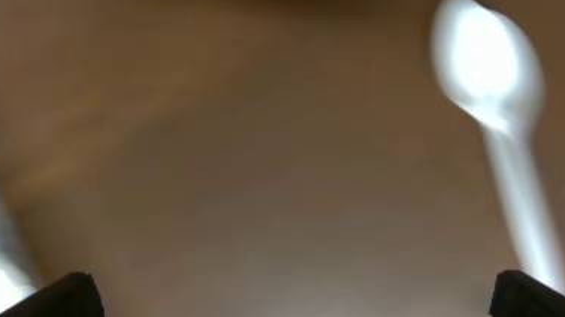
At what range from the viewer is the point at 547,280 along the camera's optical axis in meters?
0.256

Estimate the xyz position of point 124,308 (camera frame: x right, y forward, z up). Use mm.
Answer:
(-92, 289, -88)

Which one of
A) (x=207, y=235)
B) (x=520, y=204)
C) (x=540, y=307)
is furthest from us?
(x=207, y=235)

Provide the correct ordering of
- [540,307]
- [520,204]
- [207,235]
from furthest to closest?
[207,235] → [520,204] → [540,307]

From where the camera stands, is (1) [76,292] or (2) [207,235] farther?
(2) [207,235]

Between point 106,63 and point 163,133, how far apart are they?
55mm

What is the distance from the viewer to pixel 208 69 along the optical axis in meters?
0.277

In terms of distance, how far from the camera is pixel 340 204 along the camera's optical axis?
0.885 feet

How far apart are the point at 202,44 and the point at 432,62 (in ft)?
0.424

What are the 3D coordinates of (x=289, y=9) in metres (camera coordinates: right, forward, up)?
(0.004, 0.270, 0.084)

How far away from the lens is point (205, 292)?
282mm

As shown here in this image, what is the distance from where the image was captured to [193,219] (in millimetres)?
281

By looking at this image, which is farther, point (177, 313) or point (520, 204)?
point (177, 313)

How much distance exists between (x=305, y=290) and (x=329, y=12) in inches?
6.12

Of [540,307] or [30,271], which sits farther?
[30,271]

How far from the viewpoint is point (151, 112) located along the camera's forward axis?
11.12 inches

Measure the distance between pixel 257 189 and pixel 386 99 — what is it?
0.087m

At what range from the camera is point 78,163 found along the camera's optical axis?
289 mm

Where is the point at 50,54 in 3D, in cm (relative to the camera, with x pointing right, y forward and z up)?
(-14.0, 29.0, 6.3)

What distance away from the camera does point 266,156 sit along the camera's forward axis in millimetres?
274

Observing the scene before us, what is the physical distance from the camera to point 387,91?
0.264m

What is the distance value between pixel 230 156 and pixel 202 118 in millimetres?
27

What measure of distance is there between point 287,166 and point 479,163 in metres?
0.103
